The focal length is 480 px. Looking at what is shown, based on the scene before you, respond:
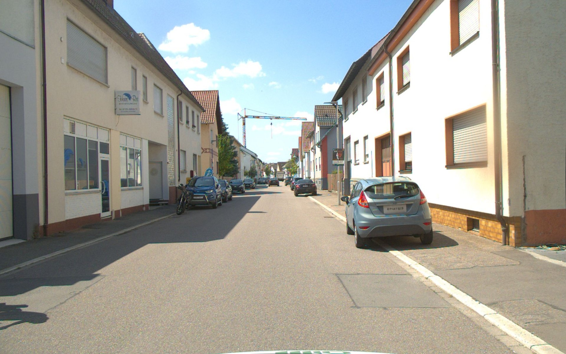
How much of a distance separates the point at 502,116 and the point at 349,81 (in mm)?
19074

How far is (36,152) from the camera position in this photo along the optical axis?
41.1 ft

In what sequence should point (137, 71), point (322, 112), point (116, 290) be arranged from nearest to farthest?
1. point (116, 290)
2. point (137, 71)
3. point (322, 112)

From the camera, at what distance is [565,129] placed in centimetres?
932

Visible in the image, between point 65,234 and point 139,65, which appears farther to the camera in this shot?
point 139,65

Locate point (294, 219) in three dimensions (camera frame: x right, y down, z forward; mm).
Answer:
(264, 1594, 17521)

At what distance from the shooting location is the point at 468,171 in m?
11.4

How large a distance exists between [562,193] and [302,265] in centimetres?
531

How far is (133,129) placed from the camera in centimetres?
2108

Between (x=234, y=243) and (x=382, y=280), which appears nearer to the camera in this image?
(x=382, y=280)

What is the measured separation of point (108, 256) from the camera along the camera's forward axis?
387 inches

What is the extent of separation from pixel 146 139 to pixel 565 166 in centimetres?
1863

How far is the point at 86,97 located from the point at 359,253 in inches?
436

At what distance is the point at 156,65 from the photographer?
82.0 feet

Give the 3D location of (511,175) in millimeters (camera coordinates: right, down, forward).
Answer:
(4368, 22, 9282)

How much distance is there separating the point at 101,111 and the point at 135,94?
1.90 metres

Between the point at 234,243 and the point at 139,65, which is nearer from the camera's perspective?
the point at 234,243

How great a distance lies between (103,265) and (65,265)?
812 mm

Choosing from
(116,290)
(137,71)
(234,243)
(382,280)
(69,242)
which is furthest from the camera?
(137,71)

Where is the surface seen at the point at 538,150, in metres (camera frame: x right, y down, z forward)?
(4.90, -0.43, 9.31)

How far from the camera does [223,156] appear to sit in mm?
60224

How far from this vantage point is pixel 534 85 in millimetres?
9309

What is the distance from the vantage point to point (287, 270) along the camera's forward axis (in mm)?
8005
